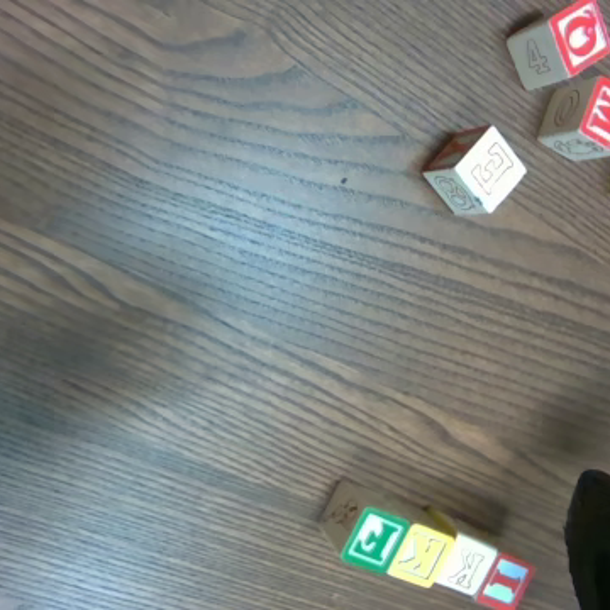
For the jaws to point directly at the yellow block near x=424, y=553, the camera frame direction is down.
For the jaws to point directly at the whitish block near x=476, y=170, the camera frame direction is up.
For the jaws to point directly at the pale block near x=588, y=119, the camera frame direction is up.
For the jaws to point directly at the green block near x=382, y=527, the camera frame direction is down.
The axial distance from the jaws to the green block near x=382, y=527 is 0.13 metres.
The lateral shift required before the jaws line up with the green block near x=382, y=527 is 0.05 metres right.
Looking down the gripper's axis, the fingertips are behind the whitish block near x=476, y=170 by 0.19 metres.
